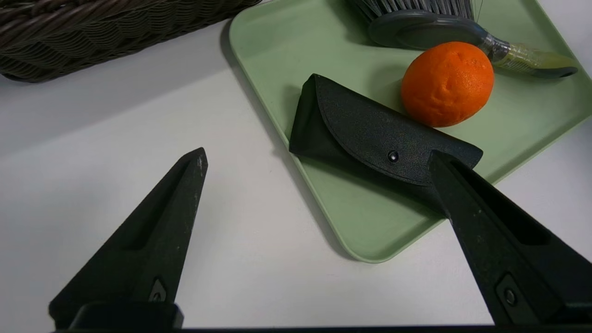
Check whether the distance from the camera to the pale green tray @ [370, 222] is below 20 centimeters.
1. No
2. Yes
1
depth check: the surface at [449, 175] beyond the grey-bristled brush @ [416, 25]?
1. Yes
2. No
2
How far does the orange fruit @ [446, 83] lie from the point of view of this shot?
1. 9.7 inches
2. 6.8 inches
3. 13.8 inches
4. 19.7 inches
1
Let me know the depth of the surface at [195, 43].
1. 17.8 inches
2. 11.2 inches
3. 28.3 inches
2
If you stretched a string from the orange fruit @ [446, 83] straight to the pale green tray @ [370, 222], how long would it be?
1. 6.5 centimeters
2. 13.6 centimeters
2
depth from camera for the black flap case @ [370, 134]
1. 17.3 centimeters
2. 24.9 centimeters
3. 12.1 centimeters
2
